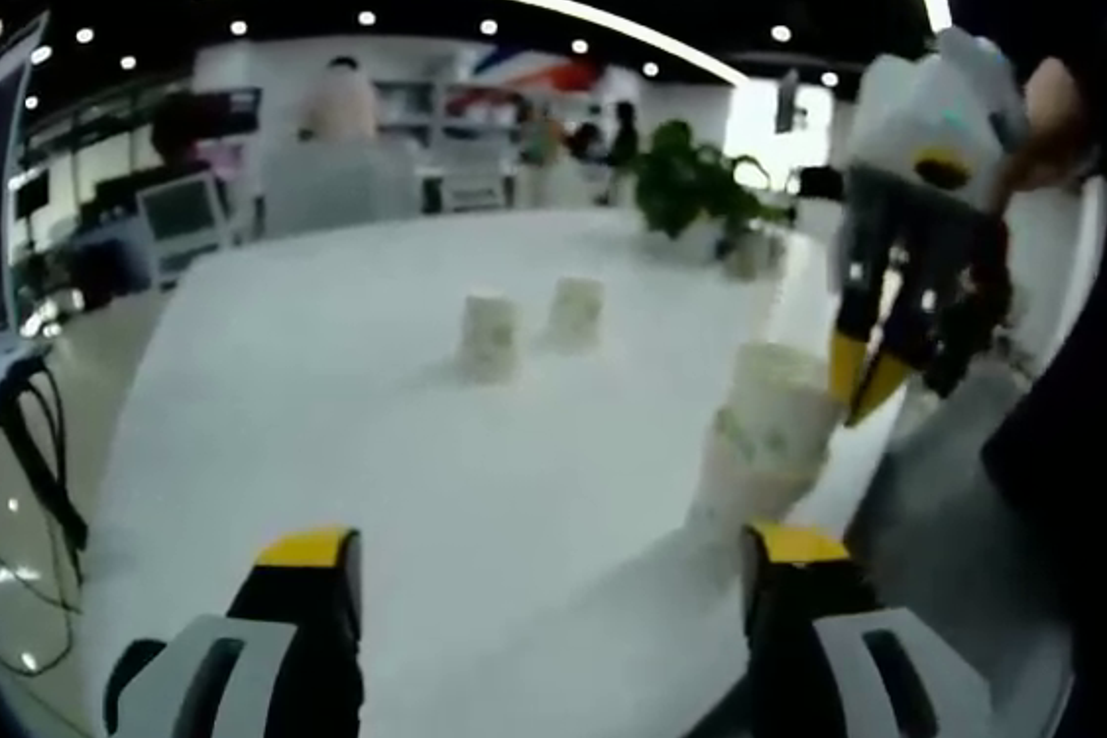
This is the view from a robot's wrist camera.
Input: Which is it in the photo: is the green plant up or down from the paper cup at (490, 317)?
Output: up
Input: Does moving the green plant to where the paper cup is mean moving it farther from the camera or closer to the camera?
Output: closer
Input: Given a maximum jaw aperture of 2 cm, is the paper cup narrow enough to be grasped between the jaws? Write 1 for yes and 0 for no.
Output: 0
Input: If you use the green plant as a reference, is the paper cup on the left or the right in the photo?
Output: left
